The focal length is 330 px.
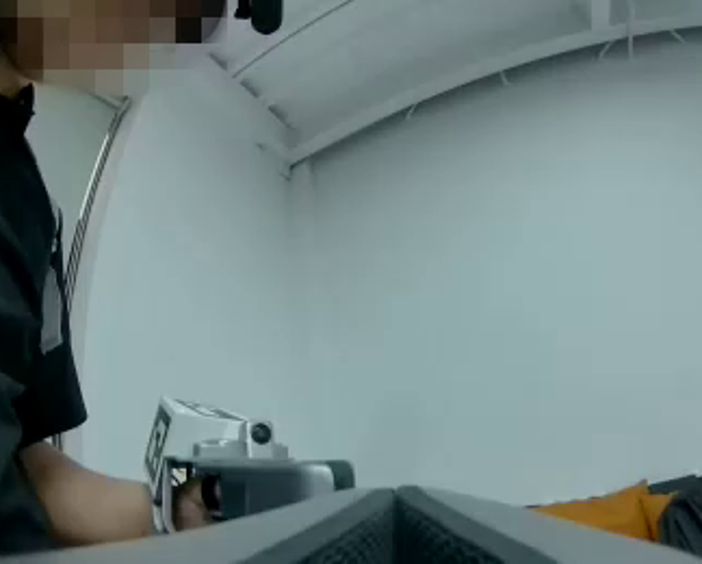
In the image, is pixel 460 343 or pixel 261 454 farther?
pixel 460 343

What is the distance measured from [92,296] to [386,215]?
1.327 meters

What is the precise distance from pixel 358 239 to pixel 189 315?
0.925m

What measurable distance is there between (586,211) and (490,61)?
3.016ft

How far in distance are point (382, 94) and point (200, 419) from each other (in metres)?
1.922

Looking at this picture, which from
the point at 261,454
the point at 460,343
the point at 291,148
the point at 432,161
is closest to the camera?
the point at 261,454

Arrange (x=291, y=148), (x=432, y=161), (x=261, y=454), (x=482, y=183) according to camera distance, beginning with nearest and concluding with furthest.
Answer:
(x=261, y=454) < (x=482, y=183) < (x=432, y=161) < (x=291, y=148)

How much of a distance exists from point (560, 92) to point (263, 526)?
2.022 m

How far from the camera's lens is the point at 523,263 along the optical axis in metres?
1.270

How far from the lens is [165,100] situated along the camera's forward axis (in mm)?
1342

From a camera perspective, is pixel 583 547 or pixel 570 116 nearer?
pixel 583 547

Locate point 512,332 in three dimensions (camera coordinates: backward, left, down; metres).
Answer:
(-1.201, -0.645, 0.195)

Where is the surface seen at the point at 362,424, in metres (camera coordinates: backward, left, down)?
(-1.380, -0.044, 0.634)

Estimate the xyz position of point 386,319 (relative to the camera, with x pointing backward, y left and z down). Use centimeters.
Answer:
(-150.8, -16.5, 17.5)

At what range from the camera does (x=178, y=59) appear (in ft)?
4.485

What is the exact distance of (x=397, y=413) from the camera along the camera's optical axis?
132.2cm

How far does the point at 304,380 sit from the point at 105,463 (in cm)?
97.2

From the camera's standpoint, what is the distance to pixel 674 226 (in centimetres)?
96.4

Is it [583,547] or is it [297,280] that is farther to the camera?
[297,280]

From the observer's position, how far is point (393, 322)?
148.5cm

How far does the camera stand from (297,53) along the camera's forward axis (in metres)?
1.593

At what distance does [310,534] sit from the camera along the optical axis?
0.227 feet

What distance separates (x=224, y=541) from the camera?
0.203 ft
